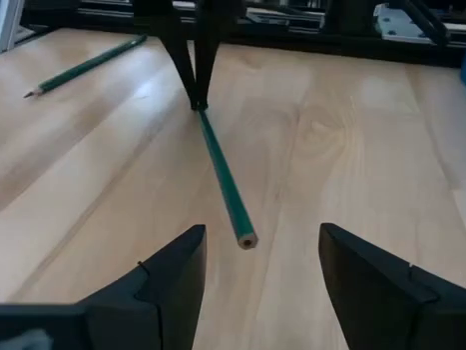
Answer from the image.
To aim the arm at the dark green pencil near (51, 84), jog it 16.4 cm left and 3.7 cm up.
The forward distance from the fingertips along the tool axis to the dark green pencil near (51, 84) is 18.9 cm.
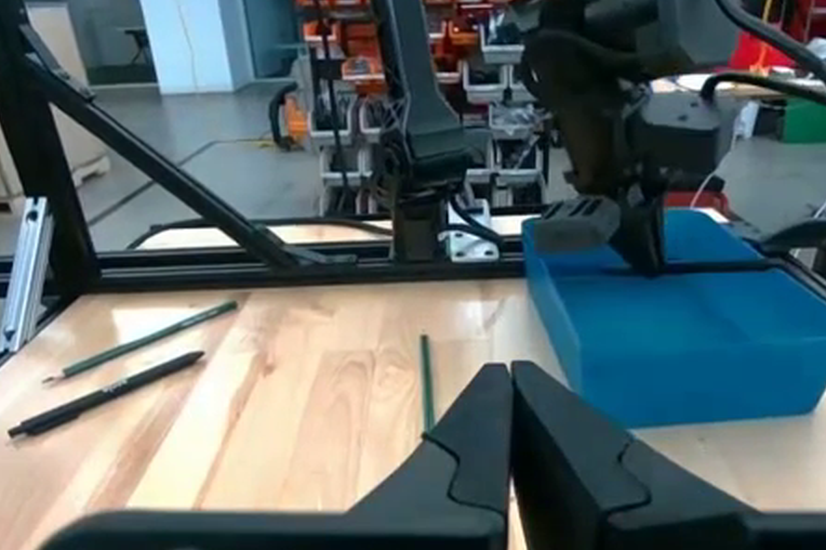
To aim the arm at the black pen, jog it 29.1 cm left and 18.5 cm down.
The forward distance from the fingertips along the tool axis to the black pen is 27.6 cm.
